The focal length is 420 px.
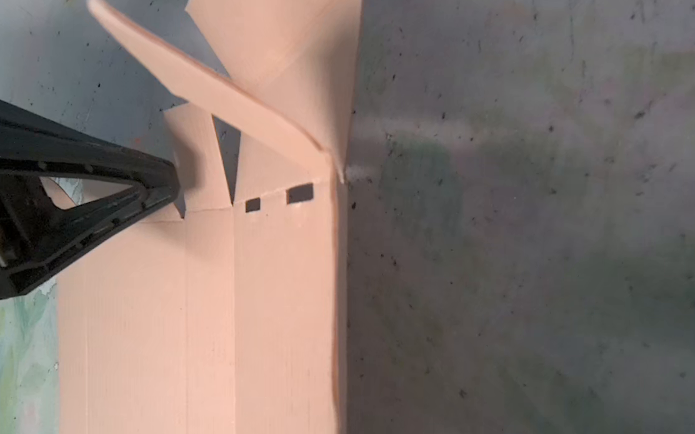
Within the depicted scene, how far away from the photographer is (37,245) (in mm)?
174

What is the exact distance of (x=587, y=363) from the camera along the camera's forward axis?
0.416 feet

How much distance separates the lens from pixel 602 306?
128 millimetres

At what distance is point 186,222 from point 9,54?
0.35 meters

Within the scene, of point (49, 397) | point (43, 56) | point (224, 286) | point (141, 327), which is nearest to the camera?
point (224, 286)

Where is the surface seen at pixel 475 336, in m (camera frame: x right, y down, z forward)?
(0.044, 0.039, 0.145)

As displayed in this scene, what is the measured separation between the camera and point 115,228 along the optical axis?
0.593 feet

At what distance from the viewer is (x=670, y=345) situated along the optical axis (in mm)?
118

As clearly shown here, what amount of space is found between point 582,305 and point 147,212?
17.0 centimetres

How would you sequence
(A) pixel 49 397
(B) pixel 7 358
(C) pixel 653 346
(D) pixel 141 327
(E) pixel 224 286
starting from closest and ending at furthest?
(C) pixel 653 346 < (E) pixel 224 286 < (D) pixel 141 327 < (A) pixel 49 397 < (B) pixel 7 358

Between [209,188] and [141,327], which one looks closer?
[209,188]

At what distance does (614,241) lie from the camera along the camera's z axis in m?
0.13

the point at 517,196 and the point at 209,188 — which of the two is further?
the point at 209,188

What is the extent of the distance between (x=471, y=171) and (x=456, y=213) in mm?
15

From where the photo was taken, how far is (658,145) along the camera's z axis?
0.13 m

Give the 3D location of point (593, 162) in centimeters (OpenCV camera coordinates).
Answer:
(7.6, -1.5, 13.7)

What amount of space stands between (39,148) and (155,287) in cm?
9.6

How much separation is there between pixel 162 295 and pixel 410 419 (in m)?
0.15

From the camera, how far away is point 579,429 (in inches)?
4.90

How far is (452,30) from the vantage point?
170 millimetres

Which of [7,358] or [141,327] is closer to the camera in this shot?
[141,327]

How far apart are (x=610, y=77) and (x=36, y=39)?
449 mm

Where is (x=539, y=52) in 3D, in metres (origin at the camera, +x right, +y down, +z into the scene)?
(0.064, -0.051, 0.152)
